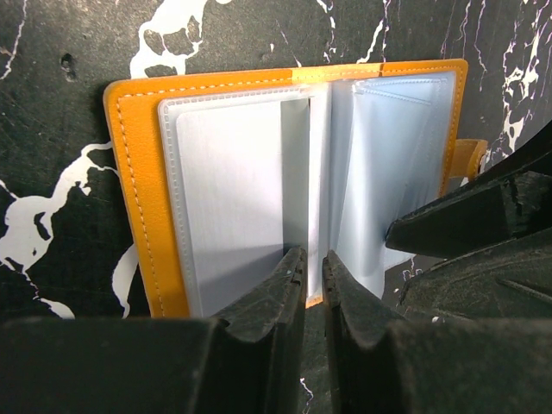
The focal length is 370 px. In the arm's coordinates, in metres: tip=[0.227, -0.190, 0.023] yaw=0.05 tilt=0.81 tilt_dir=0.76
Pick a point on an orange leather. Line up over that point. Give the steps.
Orange leather: pixel (133, 97)
Spot straight below the gripper: (307, 251)
Gap right in the image ≈ -0.056 m
Gap up in the image ≈ 0.064 m
Image right, in the arm's axes = (cos(yaw), sin(yaw)) = (cos(0.05), sin(0.05)) = (0.999, 0.050)
Image up, in the arm's axes = (-sin(yaw), cos(yaw)) = (-0.050, 0.999)
Move = gap right * image right + gap up * image up = -0.056 * (0.999, 0.050) + 0.064 * (-0.050, 0.999) = (-0.059, 0.061) m
Target = tip + move = (0.227, -0.190) + (-0.059, 0.061) = (0.168, -0.129) m
Distance to move = sqrt((-0.059)^2 + 0.061^2) = 0.085 m
Lined up before the move (within 0.02 m)? 0.085 >= 0.02, so no
